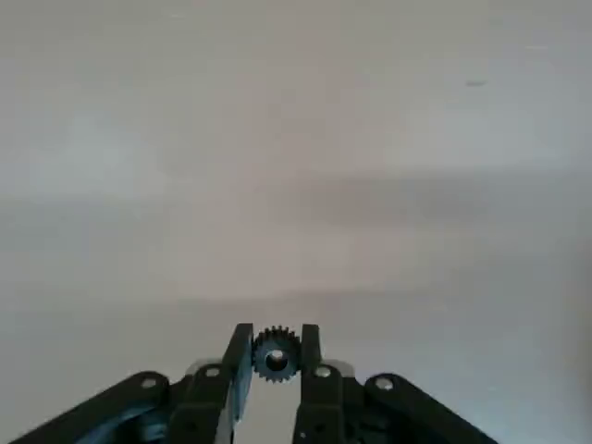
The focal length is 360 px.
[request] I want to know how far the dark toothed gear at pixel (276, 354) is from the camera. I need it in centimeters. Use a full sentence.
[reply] The dark toothed gear at pixel (276, 354) is at a depth of 14.5 centimeters.
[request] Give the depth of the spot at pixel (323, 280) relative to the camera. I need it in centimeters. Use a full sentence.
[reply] From where the picture was taken, the spot at pixel (323, 280) is about 22.2 centimeters away.
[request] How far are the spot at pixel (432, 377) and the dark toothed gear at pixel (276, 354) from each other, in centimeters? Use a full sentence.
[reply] The distance from the spot at pixel (432, 377) to the dark toothed gear at pixel (276, 354) is 13.9 centimeters.
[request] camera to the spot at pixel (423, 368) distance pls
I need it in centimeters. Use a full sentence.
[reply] The distance from the camera to the spot at pixel (423, 368) comes out to 23.2 centimeters.
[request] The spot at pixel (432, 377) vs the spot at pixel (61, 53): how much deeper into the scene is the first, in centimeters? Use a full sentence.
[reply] From the viewpoint, the spot at pixel (432, 377) is farther than the spot at pixel (61, 53) by approximately 3.4 centimeters.
